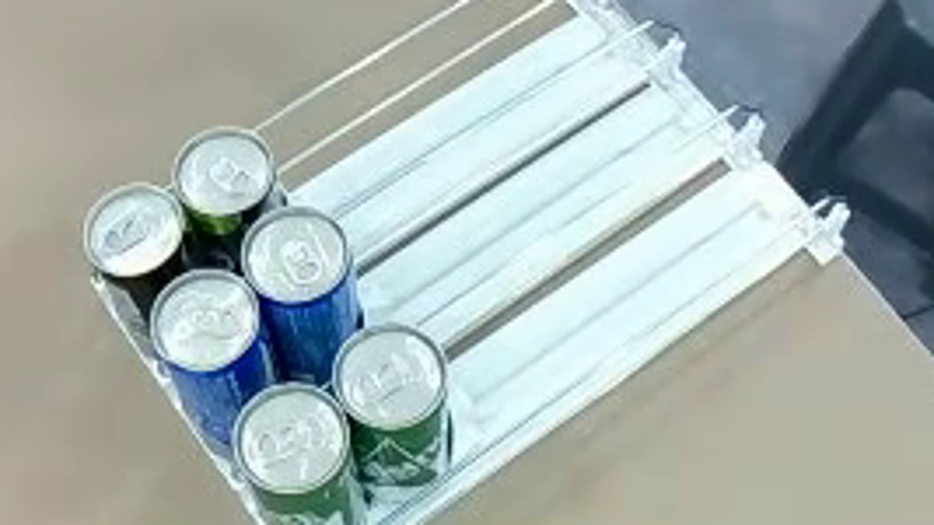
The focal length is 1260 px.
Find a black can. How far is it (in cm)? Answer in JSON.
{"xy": [131, 229], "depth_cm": 61.2}
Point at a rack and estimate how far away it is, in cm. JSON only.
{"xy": [568, 211], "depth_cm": 74.9}
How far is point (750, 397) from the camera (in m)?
0.710
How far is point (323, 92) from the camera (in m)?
0.786
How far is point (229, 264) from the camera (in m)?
0.660
